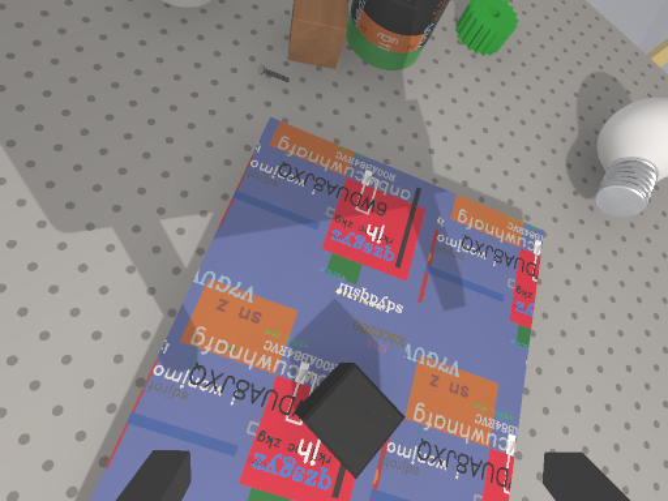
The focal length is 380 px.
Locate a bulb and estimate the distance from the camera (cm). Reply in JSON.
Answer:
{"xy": [633, 157], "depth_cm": 22.2}

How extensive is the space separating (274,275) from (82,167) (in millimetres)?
111

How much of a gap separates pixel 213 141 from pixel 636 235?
275 mm

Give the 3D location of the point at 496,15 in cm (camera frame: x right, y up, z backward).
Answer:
(11.2, 16.2, -26.0)

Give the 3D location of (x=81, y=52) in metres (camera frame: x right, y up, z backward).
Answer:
(-0.136, 0.107, -0.204)

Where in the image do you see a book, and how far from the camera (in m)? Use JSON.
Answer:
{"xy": [325, 300], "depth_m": 0.175}

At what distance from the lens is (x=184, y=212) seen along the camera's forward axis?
0.191 meters

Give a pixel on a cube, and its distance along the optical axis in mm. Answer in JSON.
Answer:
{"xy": [350, 416], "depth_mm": 136}

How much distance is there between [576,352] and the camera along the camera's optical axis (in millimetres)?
216

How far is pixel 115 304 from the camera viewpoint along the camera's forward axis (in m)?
0.172

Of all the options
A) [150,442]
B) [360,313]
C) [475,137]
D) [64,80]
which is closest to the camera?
[150,442]

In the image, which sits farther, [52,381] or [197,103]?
[197,103]

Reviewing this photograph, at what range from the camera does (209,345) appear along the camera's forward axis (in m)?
0.159

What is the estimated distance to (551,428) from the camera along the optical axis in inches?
7.85

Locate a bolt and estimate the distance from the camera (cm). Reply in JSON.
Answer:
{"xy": [272, 73], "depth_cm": 22.2}

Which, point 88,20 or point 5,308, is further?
point 88,20

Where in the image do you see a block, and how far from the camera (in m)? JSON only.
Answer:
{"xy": [317, 31], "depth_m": 0.211}

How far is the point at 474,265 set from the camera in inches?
7.77

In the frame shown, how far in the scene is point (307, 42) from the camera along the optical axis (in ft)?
0.714

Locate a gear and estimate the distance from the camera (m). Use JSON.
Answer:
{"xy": [485, 25], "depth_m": 0.250}

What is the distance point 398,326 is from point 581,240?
0.481ft

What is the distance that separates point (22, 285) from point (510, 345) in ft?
0.751

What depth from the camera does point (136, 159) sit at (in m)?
0.193
